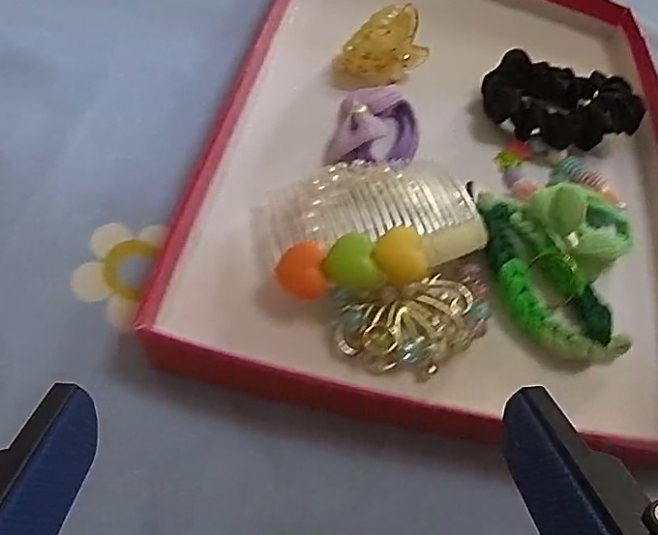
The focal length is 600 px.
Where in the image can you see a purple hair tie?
[376, 126]

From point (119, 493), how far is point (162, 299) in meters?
0.068

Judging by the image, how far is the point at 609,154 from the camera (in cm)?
29.0

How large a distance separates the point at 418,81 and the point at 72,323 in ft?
0.669

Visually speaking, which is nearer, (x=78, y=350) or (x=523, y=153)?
(x=78, y=350)

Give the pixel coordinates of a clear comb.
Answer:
[367,208]

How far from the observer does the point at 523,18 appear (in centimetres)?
34.0

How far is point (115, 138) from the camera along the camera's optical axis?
247 millimetres

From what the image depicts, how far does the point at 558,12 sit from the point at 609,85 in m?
0.092

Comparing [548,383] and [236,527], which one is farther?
[548,383]

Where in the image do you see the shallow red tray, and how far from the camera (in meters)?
[295,109], 0.270 meters

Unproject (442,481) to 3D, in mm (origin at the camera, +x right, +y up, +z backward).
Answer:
(39, -72, -191)

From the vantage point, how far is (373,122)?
9.77 inches

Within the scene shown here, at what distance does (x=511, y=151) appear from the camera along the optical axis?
0.277m

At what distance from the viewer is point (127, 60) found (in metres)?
0.275

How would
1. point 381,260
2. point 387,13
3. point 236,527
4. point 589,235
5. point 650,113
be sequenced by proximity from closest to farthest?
point 236,527 < point 381,260 < point 589,235 < point 387,13 < point 650,113

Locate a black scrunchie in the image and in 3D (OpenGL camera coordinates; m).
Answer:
(560,102), at (0.124, 0.086, -0.292)

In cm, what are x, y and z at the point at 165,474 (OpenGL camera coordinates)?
(-5.2, -6.7, -18.0)

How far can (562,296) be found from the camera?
0.231 metres

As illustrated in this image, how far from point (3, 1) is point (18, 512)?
32.4 centimetres

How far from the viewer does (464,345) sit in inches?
8.57
